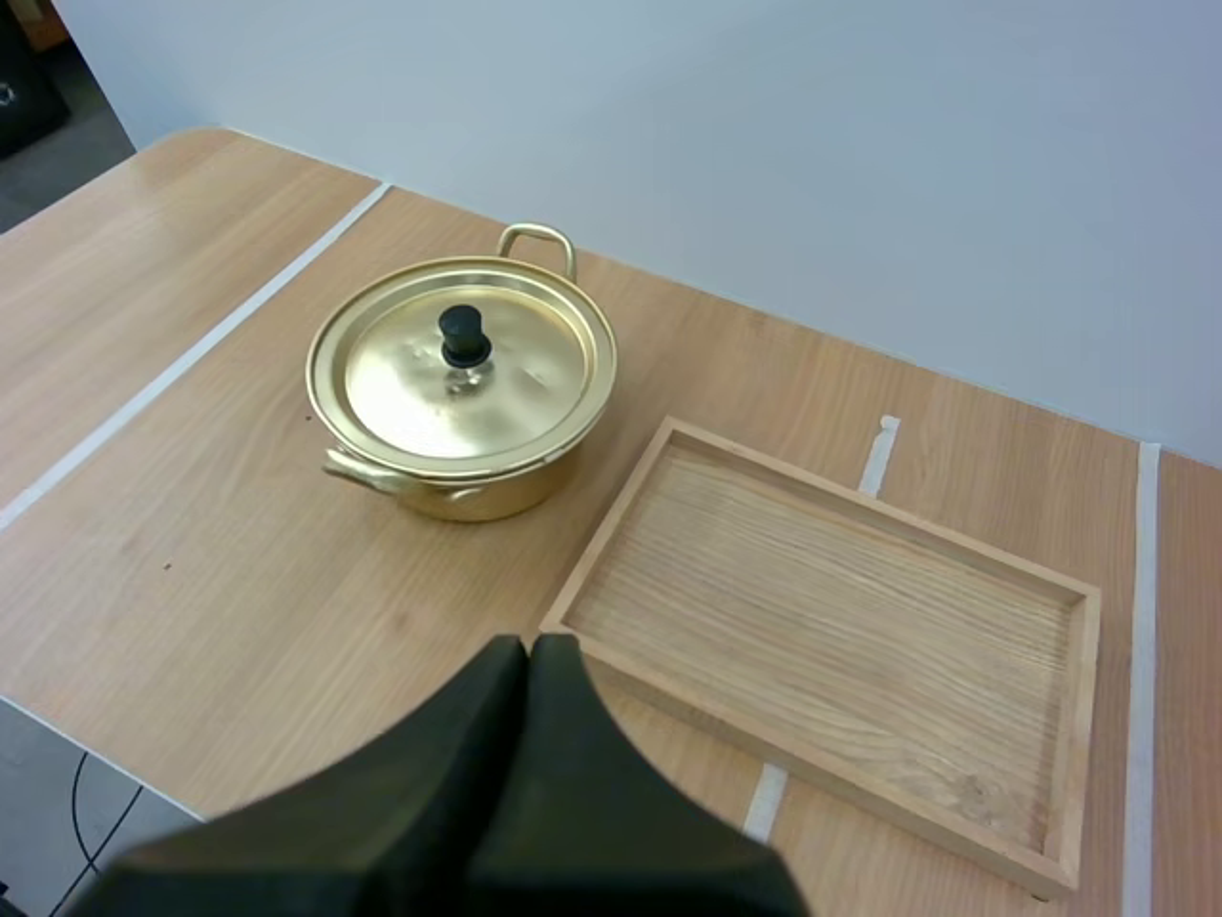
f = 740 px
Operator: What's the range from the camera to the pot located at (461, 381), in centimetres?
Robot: It's roughly 39.8 centimetres from the lens.
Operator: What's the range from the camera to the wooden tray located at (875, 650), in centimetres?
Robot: It's roughly 38.7 centimetres from the lens.
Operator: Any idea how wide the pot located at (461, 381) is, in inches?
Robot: Roughly 6.3 inches.
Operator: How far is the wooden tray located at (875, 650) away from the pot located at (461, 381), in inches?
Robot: Close to 10.3 inches.
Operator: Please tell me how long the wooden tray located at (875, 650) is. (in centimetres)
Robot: It's 25.8 centimetres long.
